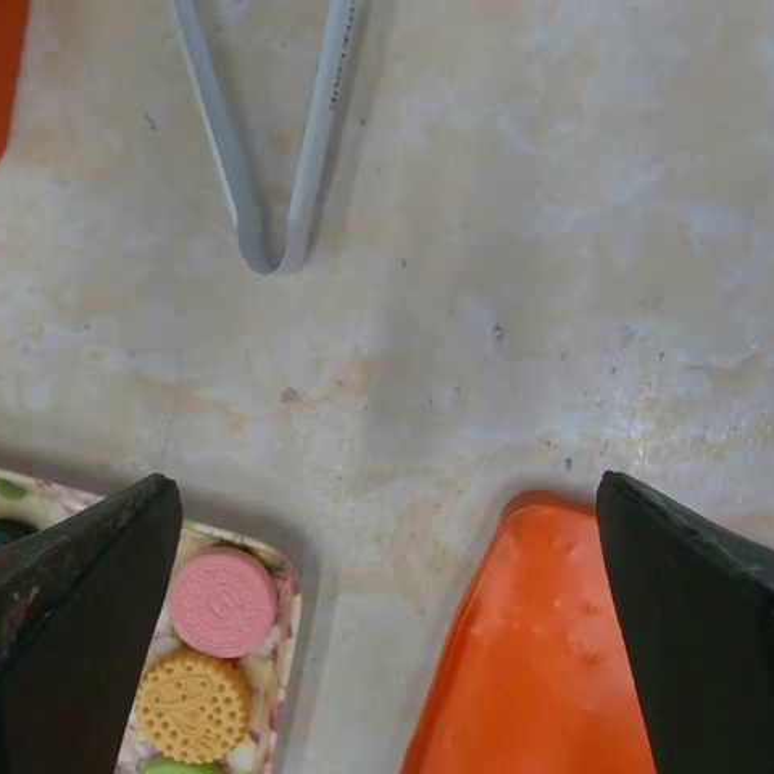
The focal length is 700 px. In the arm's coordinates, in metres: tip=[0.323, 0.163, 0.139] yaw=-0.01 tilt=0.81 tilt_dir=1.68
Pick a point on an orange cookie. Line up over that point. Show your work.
Orange cookie: at (194, 686)
Spot straight below the gripper: (434, 425)
Error right in the picture ~ -0.096 m
Error up in the picture ~ -0.107 m
Picture right, in the arm's axes = (cos(yaw), sin(yaw)) = (cos(-0.01), sin(-0.01)) = (1.000, -0.010)
Picture up, in the arm's axes = (-sin(yaw), cos(yaw)) = (0.010, 1.000)
Move = error right * picture right + error up * picture up = -0.096 * (1.000, -0.010) + (-0.107) * (0.010, 1.000) = (-0.097, -0.106) m
New position = tip + move = (0.323, 0.163) + (-0.097, -0.106) = (0.226, 0.057) m
Length of the move = sqrt((-0.097)**2 + (-0.106)**2) = 0.144 m
Lined up before the move (within 0.02 m)? 0.144 >= 0.02, so no
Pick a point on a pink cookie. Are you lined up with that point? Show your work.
Pink cookie: at (223, 597)
Spot straight below the gripper: (434, 425)
Error right in the picture ~ -0.083 m
Error up in the picture ~ -0.070 m
Picture right, in the arm's axes = (cos(yaw), sin(yaw)) = (cos(-0.01), sin(-0.01)) = (1.000, -0.010)
Picture up, in the arm's axes = (-sin(yaw), cos(yaw)) = (0.010, 1.000)
Move = error right * picture right + error up * picture up = -0.083 * (1.000, -0.010) + (-0.070) * (0.010, 1.000) = (-0.084, -0.069) m
New position = tip + move = (0.323, 0.163) + (-0.084, -0.069) = (0.239, 0.094) m
Length of the move = sqrt((-0.084)**2 + (-0.069)**2) = 0.109 m
Lined up (within 0.02 m)? 0.109 >= 0.02, so no
